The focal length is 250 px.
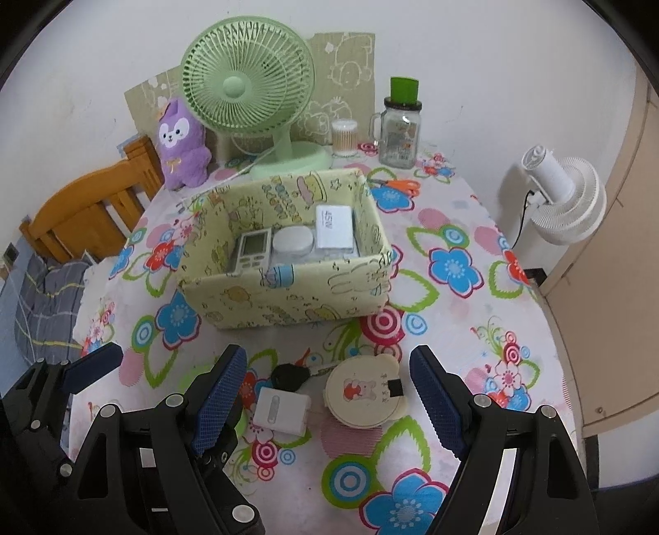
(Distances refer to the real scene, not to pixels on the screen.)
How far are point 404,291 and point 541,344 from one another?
204mm

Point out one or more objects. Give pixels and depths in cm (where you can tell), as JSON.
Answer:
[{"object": "wooden headboard", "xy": [82, 210]}, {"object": "white block", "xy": [282, 412], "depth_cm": 20.2}, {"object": "round cream bear-print case", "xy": [365, 393], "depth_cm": 22.3}, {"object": "jar", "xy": [398, 132], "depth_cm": 39.9}, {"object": "toy", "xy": [181, 144], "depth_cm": 41.7}, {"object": "box", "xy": [288, 296], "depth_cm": 22.6}]

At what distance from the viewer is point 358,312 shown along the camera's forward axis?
0.26 meters

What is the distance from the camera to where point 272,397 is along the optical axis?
0.692ft

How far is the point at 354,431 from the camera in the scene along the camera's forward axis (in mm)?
209

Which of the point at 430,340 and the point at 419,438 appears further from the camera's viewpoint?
the point at 430,340

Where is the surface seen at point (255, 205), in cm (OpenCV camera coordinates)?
(-9.4, -9.9, 31.3)

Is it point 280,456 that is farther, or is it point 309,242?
point 309,242

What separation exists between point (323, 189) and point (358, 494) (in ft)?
1.12

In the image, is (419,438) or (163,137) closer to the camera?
(419,438)

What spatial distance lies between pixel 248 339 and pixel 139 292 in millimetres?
225

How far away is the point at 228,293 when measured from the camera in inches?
8.22

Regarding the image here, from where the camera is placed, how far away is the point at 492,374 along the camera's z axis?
8.83 inches

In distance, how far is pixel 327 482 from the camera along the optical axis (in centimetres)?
18.0

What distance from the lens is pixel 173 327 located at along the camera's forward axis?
0.941 feet

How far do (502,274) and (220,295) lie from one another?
0.35m

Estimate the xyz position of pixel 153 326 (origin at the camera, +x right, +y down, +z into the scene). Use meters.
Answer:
(-0.242, 0.062, 0.289)

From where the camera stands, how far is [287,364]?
0.817ft
